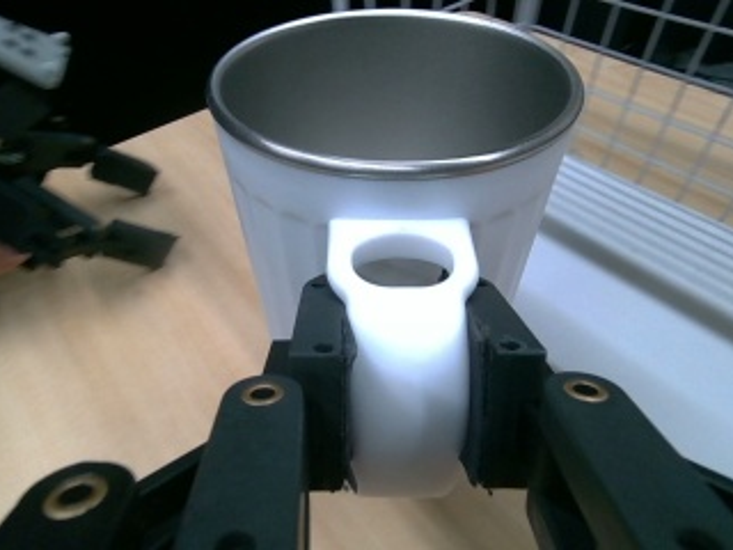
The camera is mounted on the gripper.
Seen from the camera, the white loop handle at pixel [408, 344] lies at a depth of 0.071 m.
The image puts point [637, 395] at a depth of 0.222 m.
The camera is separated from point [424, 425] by 0.072 m.
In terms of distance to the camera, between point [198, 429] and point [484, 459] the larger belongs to point [198, 429].
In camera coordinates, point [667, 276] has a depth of 0.268 m.
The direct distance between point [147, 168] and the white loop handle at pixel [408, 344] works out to 0.322 m.
